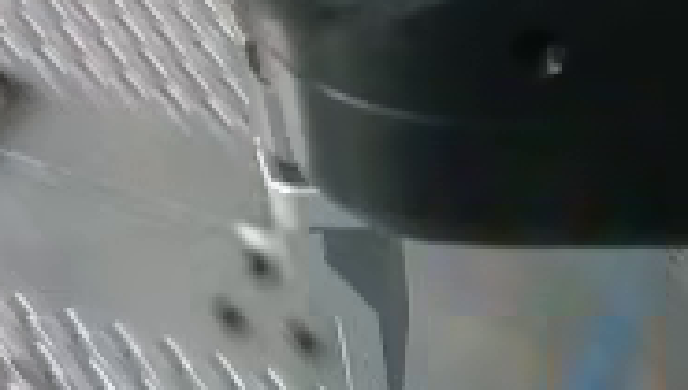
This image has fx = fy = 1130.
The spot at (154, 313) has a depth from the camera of 45.5 cm.
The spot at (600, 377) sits 44.6 cm from the camera.
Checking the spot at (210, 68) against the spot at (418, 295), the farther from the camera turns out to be the spot at (210, 68).
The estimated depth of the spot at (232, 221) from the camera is 49.7 cm.
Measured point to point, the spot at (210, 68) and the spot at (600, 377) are 24.9 cm apart.
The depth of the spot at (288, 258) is 48.3 cm.
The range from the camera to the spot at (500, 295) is 47.7 cm.
